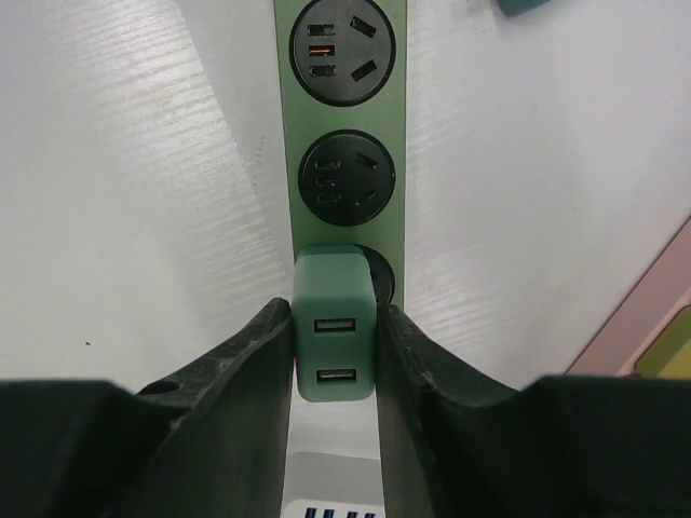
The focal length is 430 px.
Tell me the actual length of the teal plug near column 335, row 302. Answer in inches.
Roughly 2.2 inches.

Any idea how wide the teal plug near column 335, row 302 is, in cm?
Something like 2.4 centimeters.

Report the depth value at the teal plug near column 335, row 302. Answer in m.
Estimated at 0.126 meters.

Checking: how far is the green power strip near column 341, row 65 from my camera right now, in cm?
Close to 14.4 centimeters.

